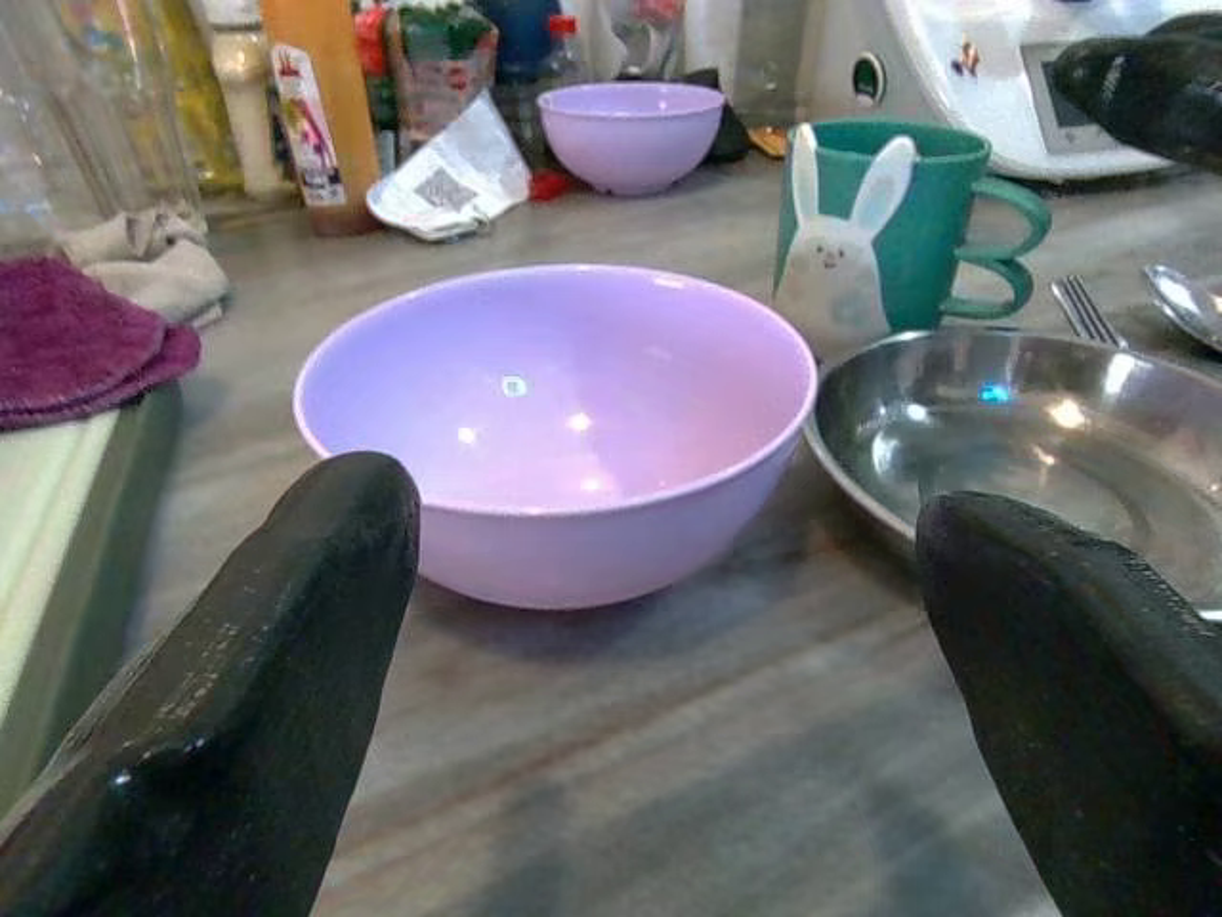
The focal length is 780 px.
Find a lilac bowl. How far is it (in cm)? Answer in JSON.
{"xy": [552, 423], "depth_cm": 27.0}
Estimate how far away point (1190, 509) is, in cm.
24.6
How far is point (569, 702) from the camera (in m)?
0.20
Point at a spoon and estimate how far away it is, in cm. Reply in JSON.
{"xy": [1184, 302], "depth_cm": 35.5}
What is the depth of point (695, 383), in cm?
25.2
